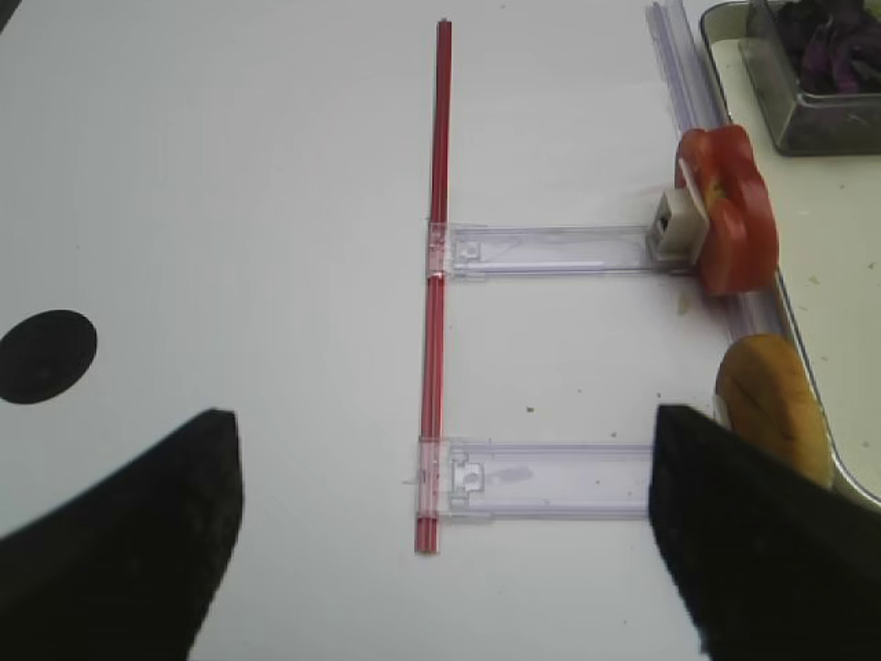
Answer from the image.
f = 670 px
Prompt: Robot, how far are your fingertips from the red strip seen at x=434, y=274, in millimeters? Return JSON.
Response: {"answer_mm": 283}

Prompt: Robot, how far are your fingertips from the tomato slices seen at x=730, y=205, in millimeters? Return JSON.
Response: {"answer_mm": 270}

